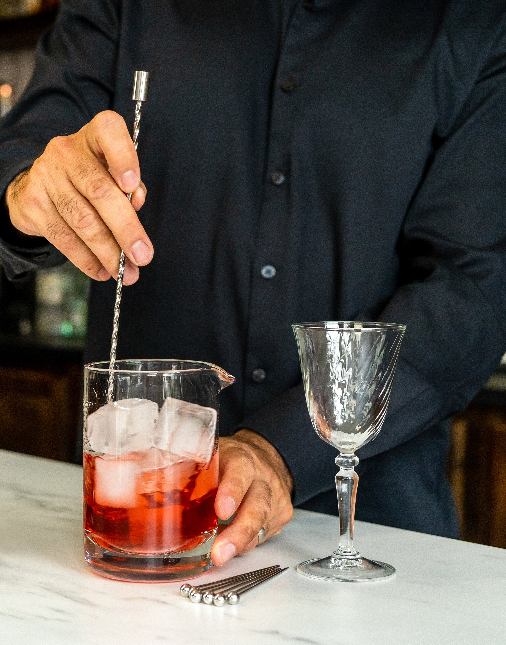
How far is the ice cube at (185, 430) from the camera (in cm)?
63.0
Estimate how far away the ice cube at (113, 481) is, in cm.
62.5
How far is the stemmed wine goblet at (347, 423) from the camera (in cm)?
68.2
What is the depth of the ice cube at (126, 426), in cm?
61.9
